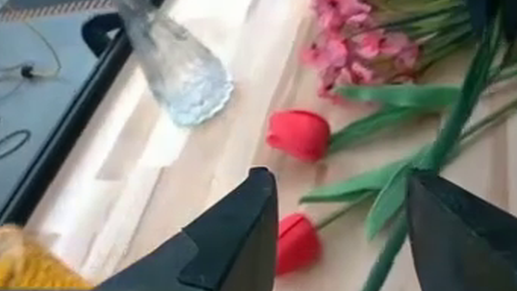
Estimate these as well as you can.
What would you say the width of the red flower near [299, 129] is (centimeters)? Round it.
4 cm
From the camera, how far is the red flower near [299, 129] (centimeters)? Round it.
35 cm
